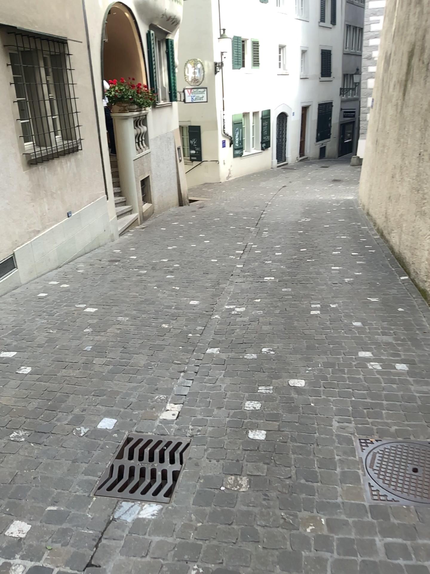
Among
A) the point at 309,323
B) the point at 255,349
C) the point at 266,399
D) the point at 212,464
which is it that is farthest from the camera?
the point at 309,323

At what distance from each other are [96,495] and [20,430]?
0.75 m

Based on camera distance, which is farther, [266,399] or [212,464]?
[266,399]

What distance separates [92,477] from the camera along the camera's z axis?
2.31 metres

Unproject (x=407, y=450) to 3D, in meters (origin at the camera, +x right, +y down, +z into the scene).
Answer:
(0.99, 0.87, 2.44)

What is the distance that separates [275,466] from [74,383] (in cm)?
153

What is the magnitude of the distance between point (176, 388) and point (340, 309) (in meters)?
2.00

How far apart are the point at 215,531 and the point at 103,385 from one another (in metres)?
1.46

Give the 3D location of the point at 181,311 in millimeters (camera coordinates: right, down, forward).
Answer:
(-313, 296, 4562)

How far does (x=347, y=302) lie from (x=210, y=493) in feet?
9.48

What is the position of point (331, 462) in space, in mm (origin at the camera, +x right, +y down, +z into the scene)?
(584, 900, 2367)

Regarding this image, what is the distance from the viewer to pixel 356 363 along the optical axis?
3.41 meters

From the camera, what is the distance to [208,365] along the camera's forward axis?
3467 mm

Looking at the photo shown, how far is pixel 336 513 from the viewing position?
2.03m

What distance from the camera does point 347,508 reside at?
206 centimetres

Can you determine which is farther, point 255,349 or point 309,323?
point 309,323

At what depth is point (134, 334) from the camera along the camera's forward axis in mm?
4047

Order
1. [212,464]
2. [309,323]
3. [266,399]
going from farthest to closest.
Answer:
[309,323] → [266,399] → [212,464]

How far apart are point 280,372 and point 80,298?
8.19ft

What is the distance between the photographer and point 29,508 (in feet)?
6.86

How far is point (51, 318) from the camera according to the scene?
4391 mm

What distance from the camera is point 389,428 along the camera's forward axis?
8.61ft
